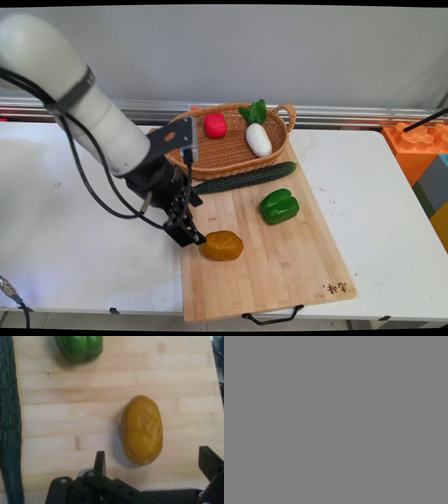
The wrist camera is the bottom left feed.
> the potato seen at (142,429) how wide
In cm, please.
5.2 centimeters
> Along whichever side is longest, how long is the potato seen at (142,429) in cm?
9.1 centimeters
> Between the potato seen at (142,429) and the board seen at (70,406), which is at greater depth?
the board
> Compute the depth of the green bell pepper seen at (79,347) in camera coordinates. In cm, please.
28.3 centimeters
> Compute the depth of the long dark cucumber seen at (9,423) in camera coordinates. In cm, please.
28.5 centimeters
